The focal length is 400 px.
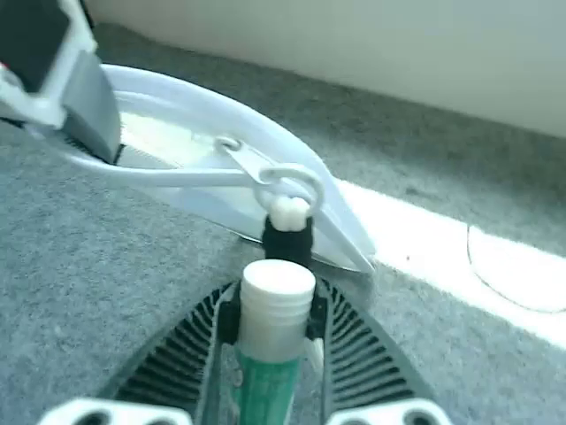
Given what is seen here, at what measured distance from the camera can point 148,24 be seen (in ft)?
2.026

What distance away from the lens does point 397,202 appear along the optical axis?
36.7 centimetres

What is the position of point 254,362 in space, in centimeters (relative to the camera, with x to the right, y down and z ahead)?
(-1.2, 4.5, 11.9)

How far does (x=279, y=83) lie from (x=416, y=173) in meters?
0.223

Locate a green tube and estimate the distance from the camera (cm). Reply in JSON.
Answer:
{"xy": [268, 362], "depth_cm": 11.8}

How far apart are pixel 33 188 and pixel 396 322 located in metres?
0.387

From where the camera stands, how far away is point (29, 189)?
0.419 metres

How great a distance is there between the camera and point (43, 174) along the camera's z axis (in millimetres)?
434

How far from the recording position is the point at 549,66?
36.7 centimetres

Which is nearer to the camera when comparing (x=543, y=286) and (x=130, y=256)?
(x=543, y=286)

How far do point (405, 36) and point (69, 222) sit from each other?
385 mm

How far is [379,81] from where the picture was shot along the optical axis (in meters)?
0.471

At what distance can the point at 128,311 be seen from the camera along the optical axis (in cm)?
31.5

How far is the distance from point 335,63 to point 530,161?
0.243 m

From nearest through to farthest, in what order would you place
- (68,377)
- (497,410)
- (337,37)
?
1. (497,410)
2. (68,377)
3. (337,37)

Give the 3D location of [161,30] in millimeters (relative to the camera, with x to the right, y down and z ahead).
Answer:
(-201, -278, 611)

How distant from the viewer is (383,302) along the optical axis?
303 millimetres

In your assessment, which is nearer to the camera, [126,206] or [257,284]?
[257,284]
